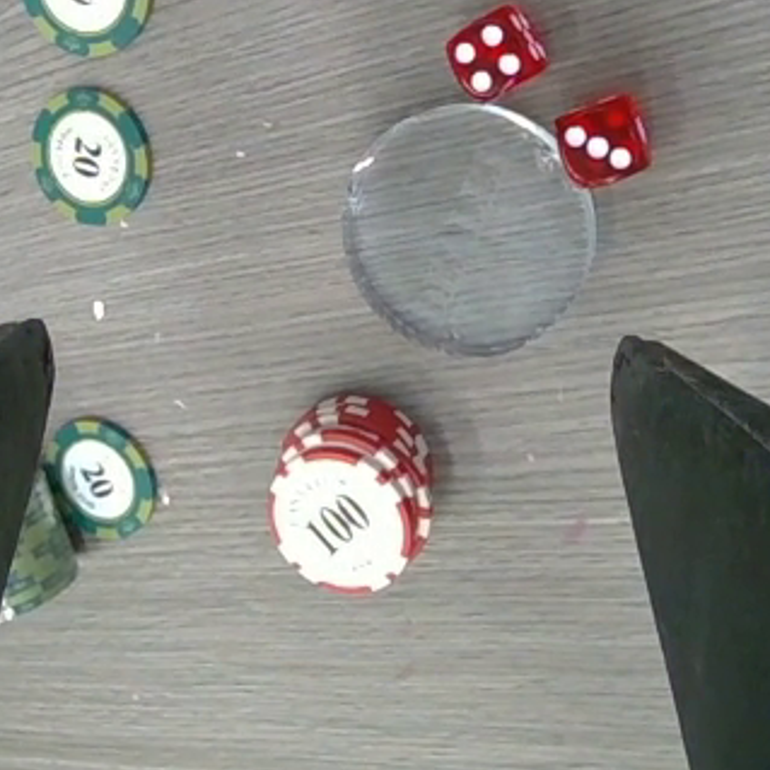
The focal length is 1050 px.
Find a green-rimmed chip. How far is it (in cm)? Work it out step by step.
Location: (92, 153)
Edges: (91, 88), (91, 223)
Apparent span = 223 - 88 = 135 px
Actual span ~ 3.9 cm
Depth = focal length * actual span / apparent span = 1050 * 3.9 / 135 = 30.3 cm
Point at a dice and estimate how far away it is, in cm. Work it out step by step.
Location: (604, 133)
Edges: (560, 157), (645, 129)
Apparent span = sqrt((645 - 560)**2 + (157 - 129)**2) = 89 px
Actual span ~ 1.9 cm
Depth = focal length * actual span / apparent span = 1050 * 1.9 / 89 = 22.4 cm
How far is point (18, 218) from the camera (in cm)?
31.9
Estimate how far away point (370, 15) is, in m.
0.262
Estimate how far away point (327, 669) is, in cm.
31.4
